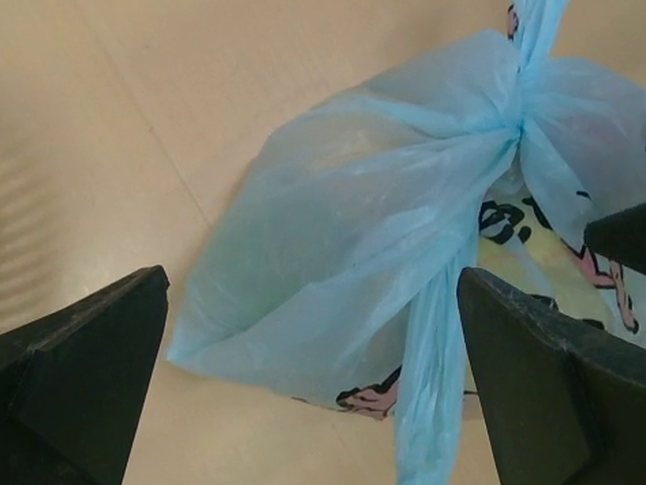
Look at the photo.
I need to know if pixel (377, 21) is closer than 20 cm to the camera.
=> no
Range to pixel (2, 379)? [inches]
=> It's 3.1 in away.
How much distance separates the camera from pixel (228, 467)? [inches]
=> Around 13.1 in.
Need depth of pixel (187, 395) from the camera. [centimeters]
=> Its depth is about 32.9 cm.
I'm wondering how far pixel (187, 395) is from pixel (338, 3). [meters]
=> Approximately 0.275 m.
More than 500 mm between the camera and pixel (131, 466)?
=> no
